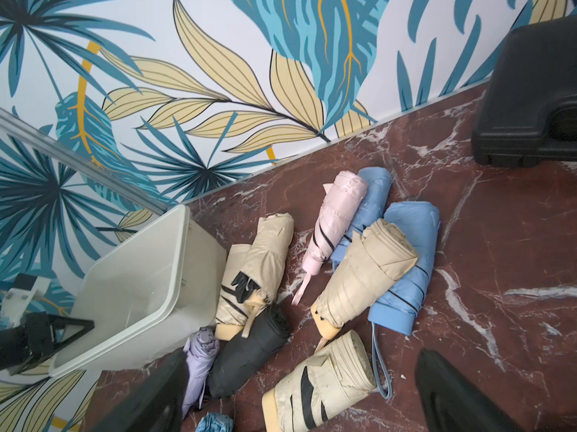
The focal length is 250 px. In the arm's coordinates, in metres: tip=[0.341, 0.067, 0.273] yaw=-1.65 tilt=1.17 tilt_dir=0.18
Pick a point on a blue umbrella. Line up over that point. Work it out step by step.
Blue umbrella: at (421, 237)
Spot straight below the gripper: (426, 401)
Error right in the picture ≈ 0.043 m
Error up in the picture ≈ 0.160 m
Picture right, in the arm's axes = (cos(yaw), sin(yaw)) = (cos(-1.65), sin(-1.65)) = (-0.079, -0.997)
Picture up, in the arm's axes = (-sin(yaw), cos(yaw)) = (0.997, -0.079)
Move = error right × picture right + error up × picture up = 0.043 × (-0.079, -0.997) + 0.160 × (0.997, -0.079) = (0.156, -0.056) m
Target = tip + move = (0.341, 0.067) + (0.156, -0.056) = (0.497, 0.011) m
Distance to move = √(0.156² + (-0.056)²) = 0.166 m
Lined up before the move (within 0.02 m)? 0.166 ≥ 0.02, so no
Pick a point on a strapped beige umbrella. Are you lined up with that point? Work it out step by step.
Strapped beige umbrella: at (323, 381)
Spot straight below the gripper: (426, 401)
Error right in the picture ≈ -0.104 m
Error up in the picture ≈ 0.018 m
Picture right, in the arm's axes = (cos(yaw), sin(yaw)) = (cos(-1.65), sin(-1.65)) = (-0.079, -0.997)
Picture up, in the arm's axes = (-sin(yaw), cos(yaw)) = (0.997, -0.079)
Move = error right × picture right + error up × picture up = -0.104 × (-0.079, -0.997) + 0.018 × (0.997, -0.079) = (0.026, 0.102) m
Target = tip + move = (0.341, 0.067) + (0.026, 0.102) = (0.367, 0.169) m
Distance to move = √(0.026² + 0.102²) = 0.105 m
Lined up (within 0.02 m)? 0.105 ≥ 0.02, so no
